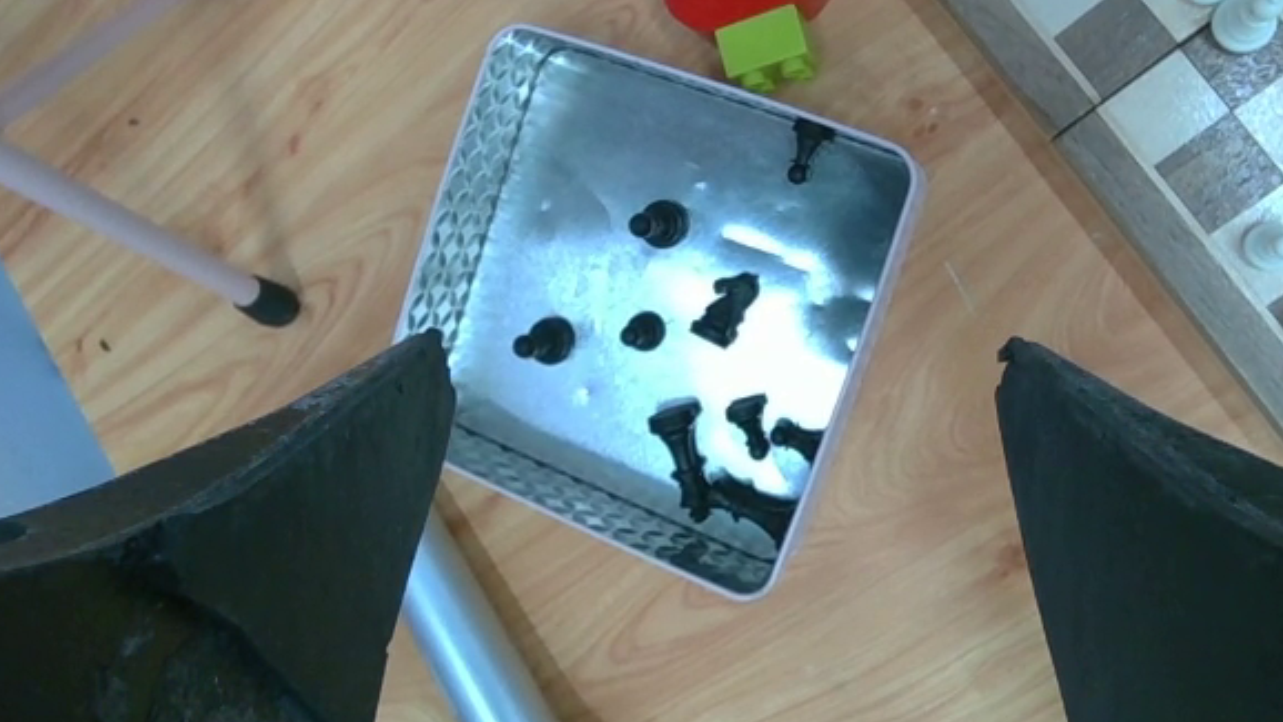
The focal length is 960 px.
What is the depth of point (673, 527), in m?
0.388
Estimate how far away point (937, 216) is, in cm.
37.2
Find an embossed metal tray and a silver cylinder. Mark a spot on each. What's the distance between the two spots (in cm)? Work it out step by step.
Embossed metal tray: pixel (600, 134), depth ~ 40.3 cm
Silver cylinder: pixel (462, 634), depth ~ 38.8 cm
Gap in the image plane ~ 21.1 cm
Depth gap = 40.3 - 38.8 = 1.5 cm
Straight-line distance = sqrt(gap in the image plane**2 + depth gap**2) = sqrt(21.1**2 + 1.5**2) = 21.2 cm
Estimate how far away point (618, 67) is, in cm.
40.1
